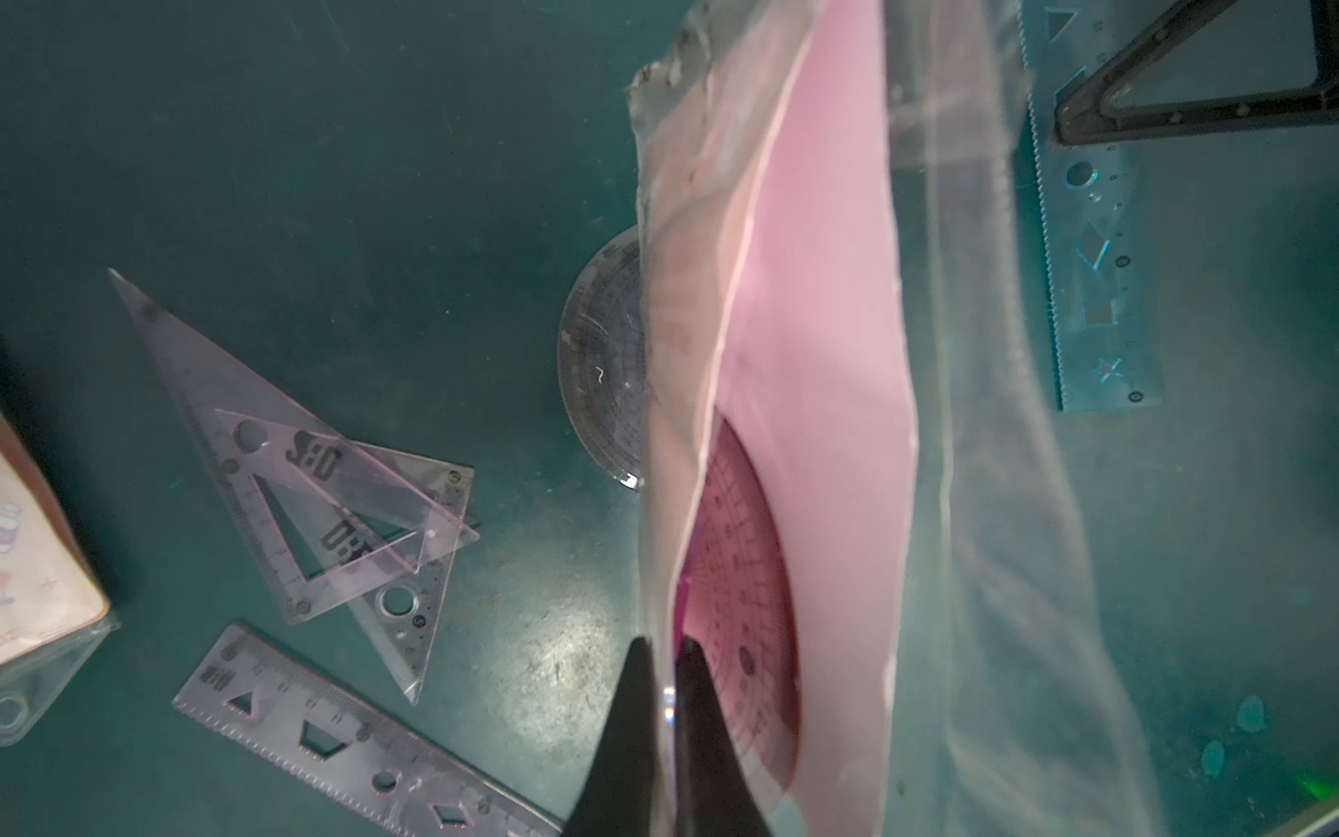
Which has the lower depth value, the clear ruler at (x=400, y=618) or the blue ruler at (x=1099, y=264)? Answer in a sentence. In this photo, of the clear ruler at (x=400, y=618) and the blue ruler at (x=1099, y=264), the one closer to the camera is the clear ruler.
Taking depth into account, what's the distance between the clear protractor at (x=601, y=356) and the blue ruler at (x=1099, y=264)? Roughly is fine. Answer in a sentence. The actual distance between the clear protractor at (x=601, y=356) and the blue ruler at (x=1099, y=264) is close to 21 centimeters.
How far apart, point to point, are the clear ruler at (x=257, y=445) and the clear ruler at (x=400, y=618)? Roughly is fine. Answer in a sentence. The clear ruler at (x=257, y=445) and the clear ruler at (x=400, y=618) are 7 centimeters apart.
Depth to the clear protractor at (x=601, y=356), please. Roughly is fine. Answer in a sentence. The distance between the lens and the clear protractor at (x=601, y=356) is 16 centimeters.
